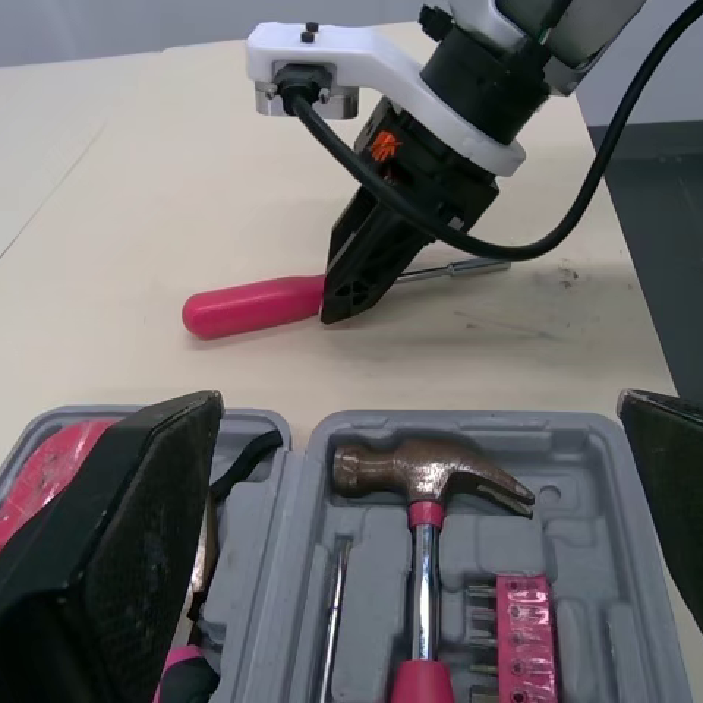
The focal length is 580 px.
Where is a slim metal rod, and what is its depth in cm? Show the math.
Pixel: (423, 585)
Endpoints: (423, 525), (423, 658)
Span in pixels = 658 - 525 = 133 px
True span ≈ 4.1 cm
Distance = focal length * true span / span in pixels = 580 * 4.1 / 133 = 17.9 cm
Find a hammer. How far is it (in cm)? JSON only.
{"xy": [423, 469], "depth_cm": 21.0}
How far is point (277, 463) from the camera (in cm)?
21.9
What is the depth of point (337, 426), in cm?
22.6
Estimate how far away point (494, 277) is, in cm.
31.0
